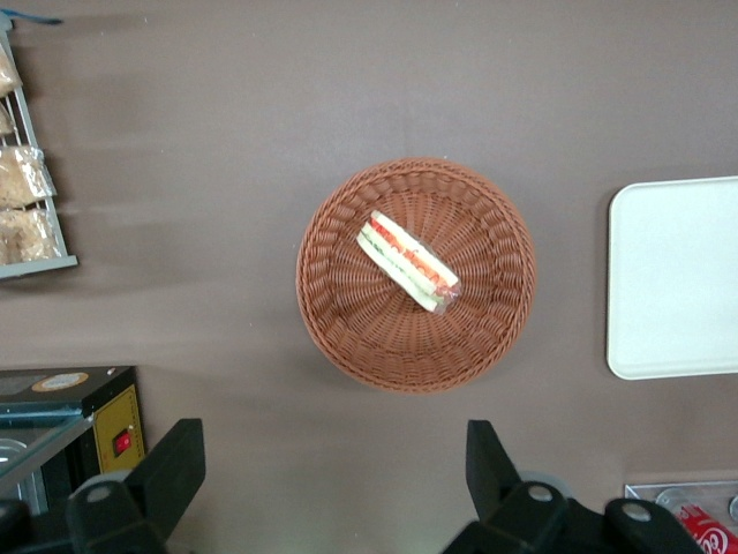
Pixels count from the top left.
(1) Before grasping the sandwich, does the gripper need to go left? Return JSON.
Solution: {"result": false}
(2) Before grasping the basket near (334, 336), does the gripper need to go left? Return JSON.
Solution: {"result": true}
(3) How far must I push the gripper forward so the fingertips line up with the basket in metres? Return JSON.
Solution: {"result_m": 0.411}
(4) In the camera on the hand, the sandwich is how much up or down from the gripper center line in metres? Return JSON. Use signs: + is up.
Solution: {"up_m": 0.019}
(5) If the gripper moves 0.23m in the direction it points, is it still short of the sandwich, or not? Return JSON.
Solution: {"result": true}
